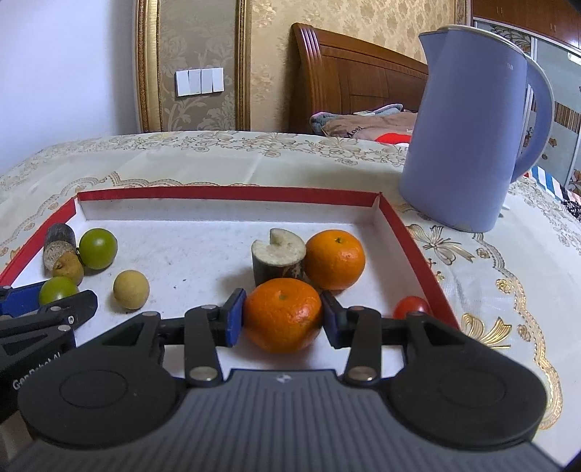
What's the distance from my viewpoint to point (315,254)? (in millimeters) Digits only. 173
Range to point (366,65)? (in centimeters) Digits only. 116.4
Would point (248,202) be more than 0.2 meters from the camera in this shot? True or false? True.
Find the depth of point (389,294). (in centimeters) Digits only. 18.2
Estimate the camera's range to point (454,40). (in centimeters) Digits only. 18.9
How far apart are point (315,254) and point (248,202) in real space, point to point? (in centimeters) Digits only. 9.6
